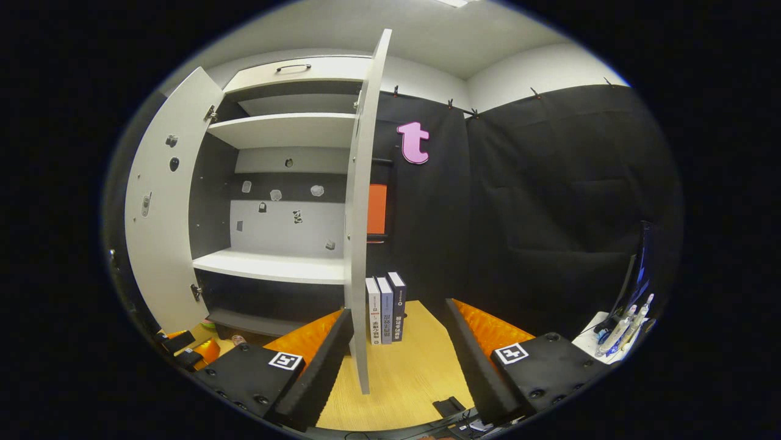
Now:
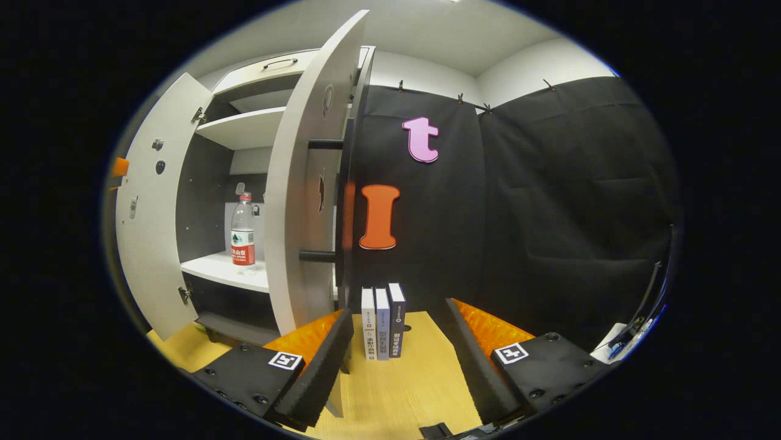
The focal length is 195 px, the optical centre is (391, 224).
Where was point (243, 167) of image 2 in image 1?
[246, 166]
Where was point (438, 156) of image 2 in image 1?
[428, 158]
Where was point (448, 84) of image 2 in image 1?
[439, 88]
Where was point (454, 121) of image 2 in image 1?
[443, 125]
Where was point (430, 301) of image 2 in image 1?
[421, 291]
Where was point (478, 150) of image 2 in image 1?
[465, 152]
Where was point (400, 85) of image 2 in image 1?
[395, 90]
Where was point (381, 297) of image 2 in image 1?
[383, 284]
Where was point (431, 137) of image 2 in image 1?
[422, 140]
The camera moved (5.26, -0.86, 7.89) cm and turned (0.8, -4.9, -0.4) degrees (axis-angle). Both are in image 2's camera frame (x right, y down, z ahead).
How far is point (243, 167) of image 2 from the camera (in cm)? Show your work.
In image 1: (246, 166)
Lens distortion: too large to triangulate
Depth by eye ~ 54.0 cm
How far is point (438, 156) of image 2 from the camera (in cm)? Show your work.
In image 1: (428, 158)
Lens distortion: too large to triangulate
Depth by eye ~ 83.3 cm
